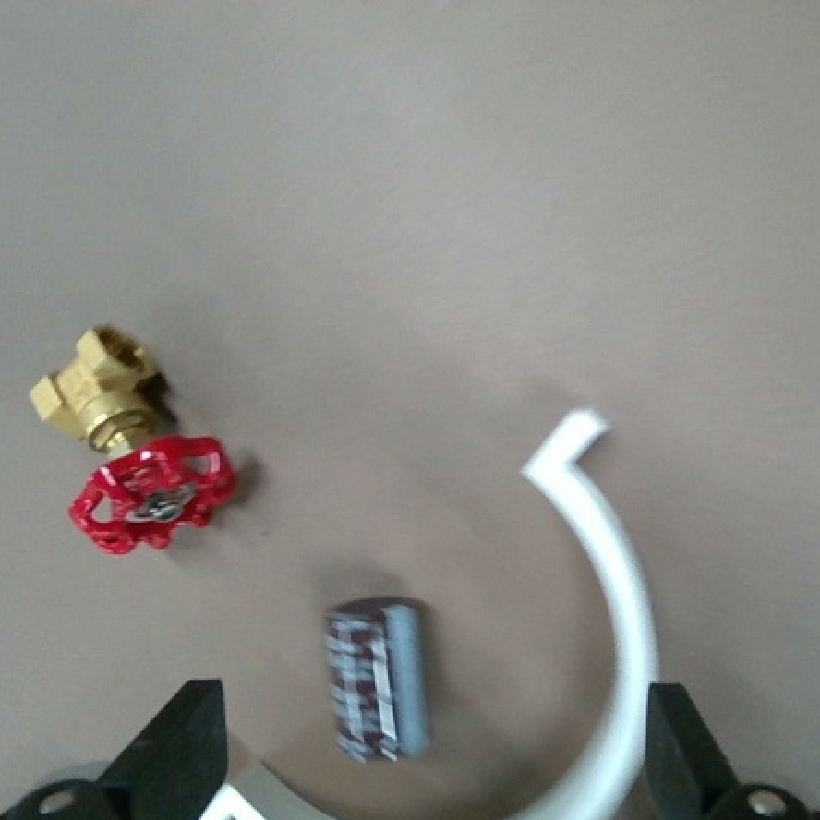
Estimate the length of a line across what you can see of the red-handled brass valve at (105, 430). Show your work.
True size ≈ 6.8 cm
Edge pixels: (59, 372), (178, 523)
Apparent size = √((178 - 59)² + (523 - 372)²) = 192 px
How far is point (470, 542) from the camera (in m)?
0.25
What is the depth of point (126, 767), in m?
0.12
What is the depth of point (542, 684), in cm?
24.4
